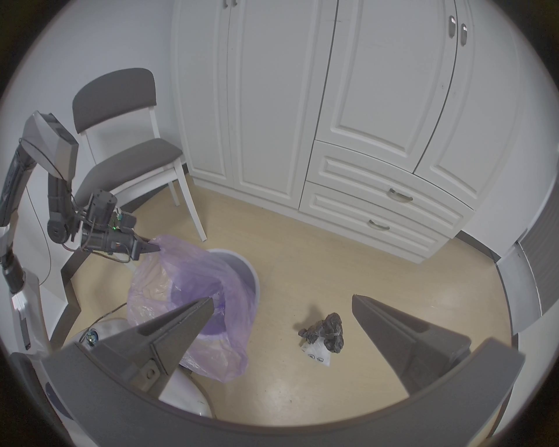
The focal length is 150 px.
The camera sees the spot at pixel (233, 246) at a depth of 69.0 cm.
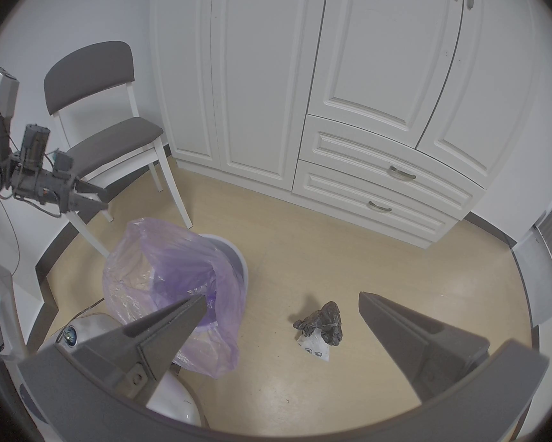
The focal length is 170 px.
The camera sees the spot at pixel (348, 324) at a depth of 49.0 cm.
